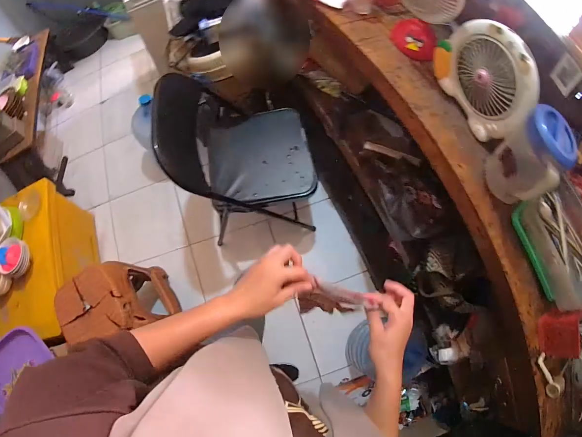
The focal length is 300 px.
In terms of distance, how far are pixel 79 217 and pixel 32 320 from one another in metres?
0.655

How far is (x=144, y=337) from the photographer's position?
0.344m

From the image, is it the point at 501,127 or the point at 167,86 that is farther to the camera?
the point at 167,86

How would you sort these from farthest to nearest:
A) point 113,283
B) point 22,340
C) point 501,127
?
point 113,283, point 22,340, point 501,127

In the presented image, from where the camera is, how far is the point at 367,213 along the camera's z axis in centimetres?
146.8

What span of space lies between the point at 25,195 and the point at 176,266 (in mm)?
862

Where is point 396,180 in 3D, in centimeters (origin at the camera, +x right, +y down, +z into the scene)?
(34.1, -12.1, 92.4)

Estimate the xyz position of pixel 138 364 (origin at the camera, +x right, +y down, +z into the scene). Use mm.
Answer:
(-186, 187, 314)

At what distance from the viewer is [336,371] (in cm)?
131.8

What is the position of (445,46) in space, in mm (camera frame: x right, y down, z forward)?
(420, -433, 613)

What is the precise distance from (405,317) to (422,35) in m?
0.735

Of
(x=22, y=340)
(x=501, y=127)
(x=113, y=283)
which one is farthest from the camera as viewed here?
(x=113, y=283)

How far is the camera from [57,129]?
1.717 metres

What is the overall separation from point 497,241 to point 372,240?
2.920ft

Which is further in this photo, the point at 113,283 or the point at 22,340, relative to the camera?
the point at 113,283

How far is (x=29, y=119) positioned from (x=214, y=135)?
117.6 centimetres

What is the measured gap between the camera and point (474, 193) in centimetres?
59.1

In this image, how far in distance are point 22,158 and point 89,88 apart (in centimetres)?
78.7

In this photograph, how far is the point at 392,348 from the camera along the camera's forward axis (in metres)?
0.380

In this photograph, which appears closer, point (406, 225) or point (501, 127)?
point (501, 127)

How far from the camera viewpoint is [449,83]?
0.644 metres

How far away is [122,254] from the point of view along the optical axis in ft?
4.718

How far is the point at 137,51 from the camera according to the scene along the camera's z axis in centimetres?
190.6
